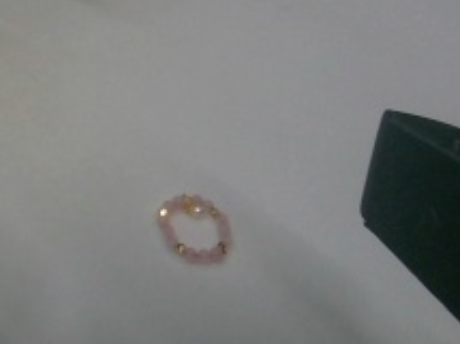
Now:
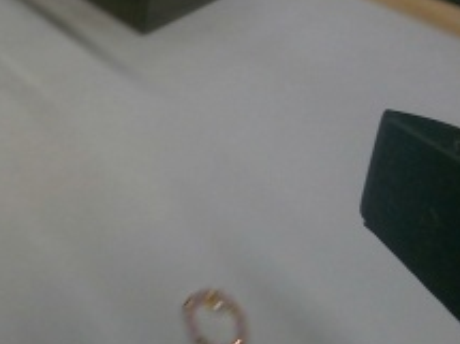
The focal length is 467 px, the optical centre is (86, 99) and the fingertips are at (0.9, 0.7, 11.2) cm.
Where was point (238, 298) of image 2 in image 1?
[218, 205]
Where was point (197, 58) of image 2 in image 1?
out of view
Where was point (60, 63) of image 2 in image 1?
out of view
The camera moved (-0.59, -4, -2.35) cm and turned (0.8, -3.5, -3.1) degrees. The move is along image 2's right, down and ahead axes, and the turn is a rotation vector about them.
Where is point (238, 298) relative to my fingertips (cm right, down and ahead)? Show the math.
In image 1: (218, 205)
Lens distortion: small
With the camera's turn undone = (218, 205) rotated by (-0.8, 3.5, 3.1) degrees = (244, 222)
Parallax in y = 222 - 298 = -76 px
Pixels from centre = 222 - 99 = 123 px
Depth = (focal length * move down - pixels from centre * move ahead) / parallax = (467 * (-4) - 123 * (-2.35)) / (-76) = (-1868 - (-289.05)) / (-76) = -1578.95 / (-76) = 20.8 cm
Right of the camera = (x - centre x) * depth / focal length = (238 - 86) * 20.8 / 467 = 6.8 cm
Down from the camera = (y - centre y) * depth / focal length = (298 - 99) * 20.8 / 467 = 8.9 cm
From the fingertips = (right, down, depth) - fingertips = (6.8, 8.9, 20.8) - (0.9, 0.7, 11.2) = (5.9, 8.2, 9.6) cm
If I closed now, would that point be between the fingertips? no
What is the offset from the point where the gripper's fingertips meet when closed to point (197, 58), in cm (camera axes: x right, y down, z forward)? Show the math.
In image 1: out of view, so can't triangulate
Depth by eye ~ 32.7 cm
Right of the camera = (x - centre x) * depth / focal length = (197 - 86) * 32.7 / 467 = 7.8 cm
Down from the camera = (y - centre y) * depth / focal length = (58 - 99) * 32.7 / 467 = -2.9 cm
From the fingertips = (right, down, depth) - fingertips = (7.8, -2.9, 32.7) - (0.9, 0.7, 11.2) = (6.9, -3.6, 21.5) cm
If I closed now, would that point be between the fingertips? no
